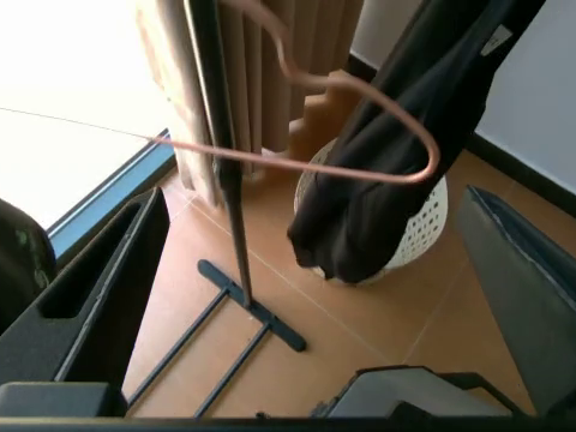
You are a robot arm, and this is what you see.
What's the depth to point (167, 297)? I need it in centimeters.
Roughly 119.5 centimeters.

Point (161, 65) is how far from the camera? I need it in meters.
Roughly 0.818 meters.

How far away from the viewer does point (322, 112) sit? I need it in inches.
Roughly 60.7 inches.

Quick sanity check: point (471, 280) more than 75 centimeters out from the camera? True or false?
true

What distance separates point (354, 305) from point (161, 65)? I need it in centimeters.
roughly 85.8 centimeters

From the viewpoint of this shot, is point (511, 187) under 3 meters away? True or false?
true

